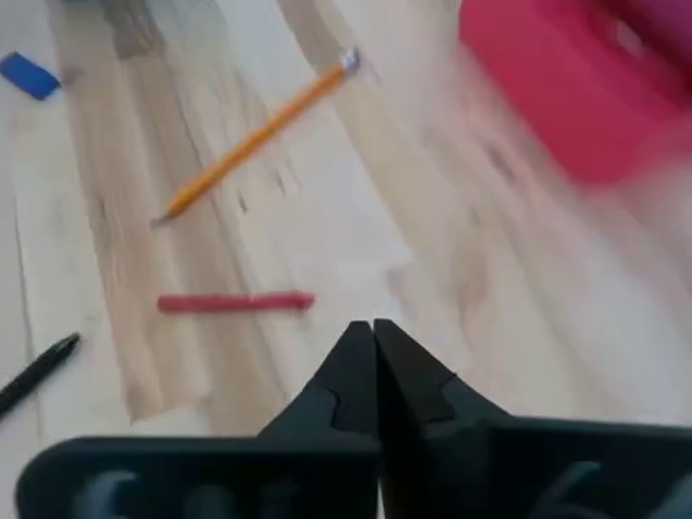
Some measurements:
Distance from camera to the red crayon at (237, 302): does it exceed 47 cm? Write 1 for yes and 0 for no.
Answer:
0
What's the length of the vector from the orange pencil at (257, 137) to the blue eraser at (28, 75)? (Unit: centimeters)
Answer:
Roughly 18.4 cm.
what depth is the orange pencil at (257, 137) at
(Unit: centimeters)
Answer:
Roughly 30.7 cm.
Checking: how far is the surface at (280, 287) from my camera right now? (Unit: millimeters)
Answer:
Roughly 265 mm.
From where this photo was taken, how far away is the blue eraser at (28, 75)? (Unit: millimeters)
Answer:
Roughly 331 mm.
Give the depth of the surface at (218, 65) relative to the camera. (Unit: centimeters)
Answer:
Roughly 34.1 cm.
